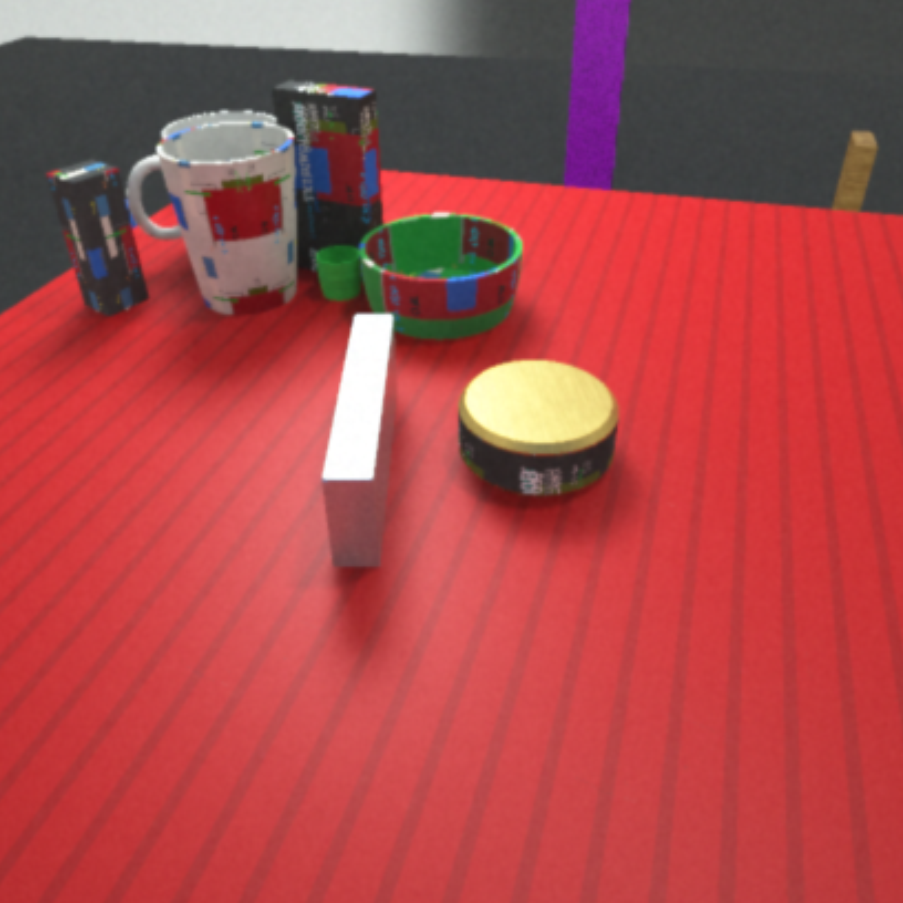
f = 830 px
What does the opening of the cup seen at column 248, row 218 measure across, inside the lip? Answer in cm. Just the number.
8.6
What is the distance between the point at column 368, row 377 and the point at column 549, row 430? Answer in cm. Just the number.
9.6
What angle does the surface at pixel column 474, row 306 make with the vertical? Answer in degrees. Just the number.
7
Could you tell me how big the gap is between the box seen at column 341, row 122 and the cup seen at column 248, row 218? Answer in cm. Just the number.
0.5
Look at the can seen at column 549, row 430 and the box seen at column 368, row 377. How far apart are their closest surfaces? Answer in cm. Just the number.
3.7
